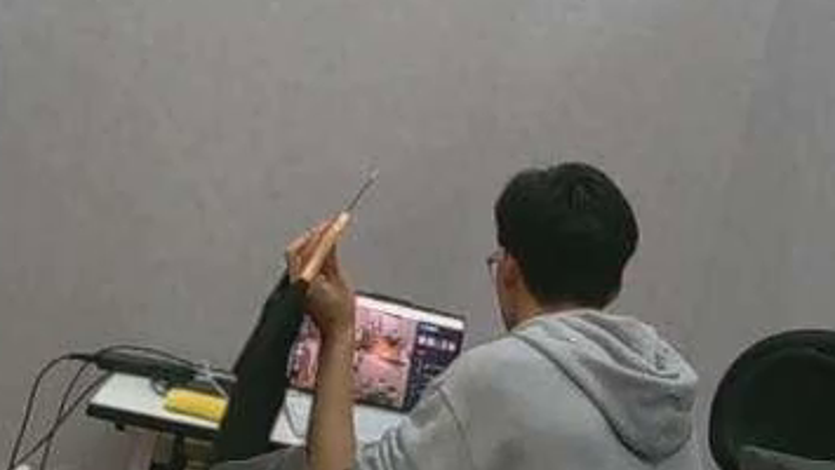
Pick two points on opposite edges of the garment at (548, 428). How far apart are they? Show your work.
True span: about 39.0 cm
Edges: (368, 445), (691, 415)
Span in pixels = sqrt((691 - 368)^2 + (445 - 415)^2) = 324 px
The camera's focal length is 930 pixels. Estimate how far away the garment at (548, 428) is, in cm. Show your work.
Depth = focal length * true span / span in pixels = 930 * 39.0 / 324 = 111.9 cm
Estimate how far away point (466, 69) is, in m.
2.120
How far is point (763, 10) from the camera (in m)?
2.271
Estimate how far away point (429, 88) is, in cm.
210.3
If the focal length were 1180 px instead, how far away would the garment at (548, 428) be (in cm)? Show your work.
Depth = focal length * true span / span in pixels = 1180 * 39.0 / 324 = 142.0 cm
